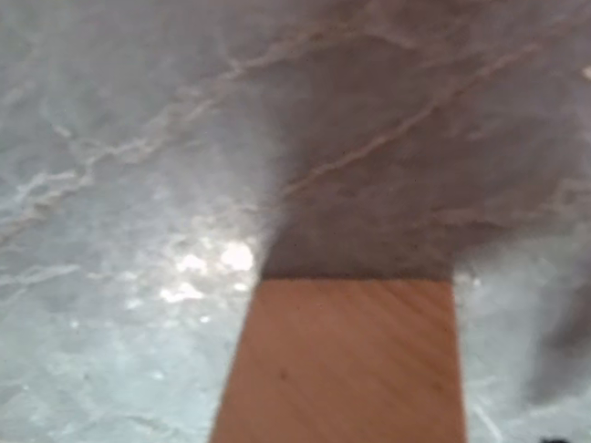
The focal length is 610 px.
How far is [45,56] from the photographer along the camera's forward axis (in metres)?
0.083

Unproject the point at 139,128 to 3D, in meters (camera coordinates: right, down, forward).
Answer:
(-0.020, -0.012, 0.087)

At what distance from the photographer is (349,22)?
73 mm

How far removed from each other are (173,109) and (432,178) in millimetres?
36

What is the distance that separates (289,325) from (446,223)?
1.01 inches

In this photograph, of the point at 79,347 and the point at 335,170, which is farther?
the point at 79,347

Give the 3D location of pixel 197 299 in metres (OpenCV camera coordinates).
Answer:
(-0.014, 0.011, 0.102)

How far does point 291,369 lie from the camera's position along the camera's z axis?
0.274 ft

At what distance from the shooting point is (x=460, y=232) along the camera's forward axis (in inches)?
3.45

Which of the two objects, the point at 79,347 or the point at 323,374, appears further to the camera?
the point at 79,347

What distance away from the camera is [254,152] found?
86mm

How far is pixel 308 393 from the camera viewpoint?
8.0 centimetres

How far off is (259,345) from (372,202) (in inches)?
0.93

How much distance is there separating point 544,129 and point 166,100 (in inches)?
1.98

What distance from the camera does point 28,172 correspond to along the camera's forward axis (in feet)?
0.306

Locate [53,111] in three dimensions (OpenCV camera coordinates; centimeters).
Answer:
(-3.2, -1.4, 8.7)

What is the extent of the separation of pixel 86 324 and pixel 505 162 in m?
0.071

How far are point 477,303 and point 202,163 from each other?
4.6 centimetres

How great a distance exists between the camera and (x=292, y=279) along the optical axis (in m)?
0.096

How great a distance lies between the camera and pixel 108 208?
0.095 m
